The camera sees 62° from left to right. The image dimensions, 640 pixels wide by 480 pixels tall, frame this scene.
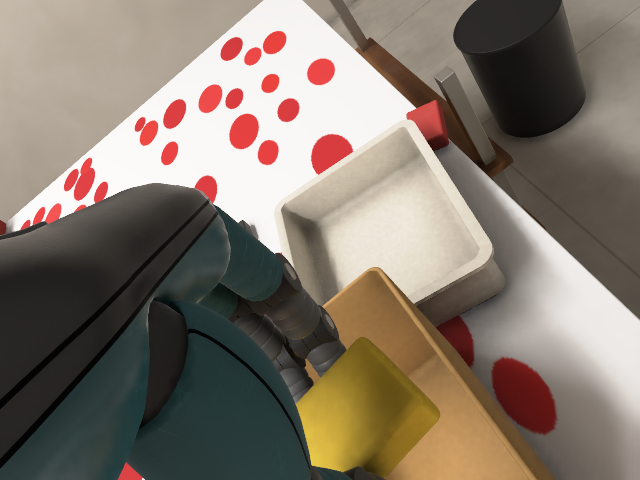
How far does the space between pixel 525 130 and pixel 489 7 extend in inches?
13.20

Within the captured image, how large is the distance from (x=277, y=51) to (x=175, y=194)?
78.2 centimetres

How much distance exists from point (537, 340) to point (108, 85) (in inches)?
96.56

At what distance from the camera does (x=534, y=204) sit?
1.336 m

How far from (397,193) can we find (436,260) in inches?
3.76

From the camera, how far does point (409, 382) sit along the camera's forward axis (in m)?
0.164

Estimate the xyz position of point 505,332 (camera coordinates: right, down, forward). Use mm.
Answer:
(132, 66, 376)

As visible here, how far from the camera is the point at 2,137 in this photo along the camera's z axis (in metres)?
2.404

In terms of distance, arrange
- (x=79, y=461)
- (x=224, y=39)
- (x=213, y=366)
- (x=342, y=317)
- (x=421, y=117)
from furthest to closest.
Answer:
(x=224, y=39) > (x=421, y=117) > (x=342, y=317) > (x=213, y=366) > (x=79, y=461)

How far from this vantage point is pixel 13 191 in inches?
101.17

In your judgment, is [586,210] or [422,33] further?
[422,33]

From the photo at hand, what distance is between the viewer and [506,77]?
1.310m

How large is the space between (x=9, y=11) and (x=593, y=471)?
2.525 metres

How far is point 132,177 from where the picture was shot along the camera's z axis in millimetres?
888

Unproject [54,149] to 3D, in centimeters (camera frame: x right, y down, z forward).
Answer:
(-125.9, -42.9, 250.7)

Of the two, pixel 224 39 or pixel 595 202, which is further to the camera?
pixel 595 202

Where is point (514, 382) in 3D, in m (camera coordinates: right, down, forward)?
(0.130, 0.095, 0.353)

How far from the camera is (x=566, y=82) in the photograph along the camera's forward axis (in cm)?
134.0

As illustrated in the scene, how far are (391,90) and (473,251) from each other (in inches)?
10.57

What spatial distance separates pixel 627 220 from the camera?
1.179 metres

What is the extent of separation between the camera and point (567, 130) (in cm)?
140.7

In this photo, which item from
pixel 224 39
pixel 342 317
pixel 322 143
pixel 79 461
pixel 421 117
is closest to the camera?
pixel 79 461
